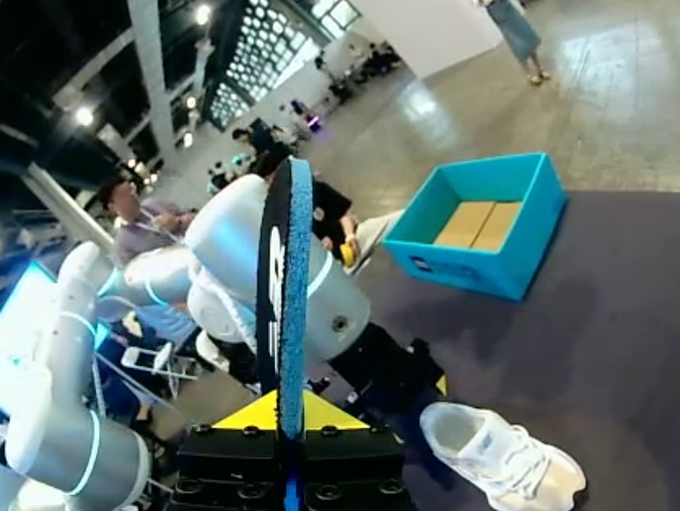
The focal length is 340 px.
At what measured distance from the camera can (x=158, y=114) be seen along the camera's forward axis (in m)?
6.214

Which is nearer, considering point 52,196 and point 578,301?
point 578,301

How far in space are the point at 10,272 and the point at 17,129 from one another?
2769mm

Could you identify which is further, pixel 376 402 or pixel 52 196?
pixel 52 196

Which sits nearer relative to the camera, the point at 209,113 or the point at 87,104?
the point at 87,104

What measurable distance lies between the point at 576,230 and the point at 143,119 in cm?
802.8

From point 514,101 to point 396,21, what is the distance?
319.8 cm

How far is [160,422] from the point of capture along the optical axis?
3225 millimetres

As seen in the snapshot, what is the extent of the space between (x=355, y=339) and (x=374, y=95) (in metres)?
7.074

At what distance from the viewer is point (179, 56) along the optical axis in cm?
575.4

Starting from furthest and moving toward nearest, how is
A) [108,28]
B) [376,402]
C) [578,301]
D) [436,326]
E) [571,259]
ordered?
[108,28] > [436,326] > [571,259] > [578,301] > [376,402]

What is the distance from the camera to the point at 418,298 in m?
0.848

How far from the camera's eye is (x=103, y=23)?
3492 millimetres

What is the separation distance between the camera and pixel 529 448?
0.339 m

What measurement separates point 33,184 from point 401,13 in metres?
7.393

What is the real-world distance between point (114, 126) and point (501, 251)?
7793mm

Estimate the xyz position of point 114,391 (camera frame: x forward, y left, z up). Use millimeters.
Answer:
(2330, 1923, -1189)

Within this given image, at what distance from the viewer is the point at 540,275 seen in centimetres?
61.9

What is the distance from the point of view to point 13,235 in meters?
4.461

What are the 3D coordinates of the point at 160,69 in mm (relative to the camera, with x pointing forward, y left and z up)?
(5325, 3381, 3738)

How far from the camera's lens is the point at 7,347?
1248 millimetres

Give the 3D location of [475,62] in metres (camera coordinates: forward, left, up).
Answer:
(4.620, -2.298, 3.094)

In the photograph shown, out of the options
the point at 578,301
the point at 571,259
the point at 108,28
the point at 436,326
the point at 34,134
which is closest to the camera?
the point at 578,301
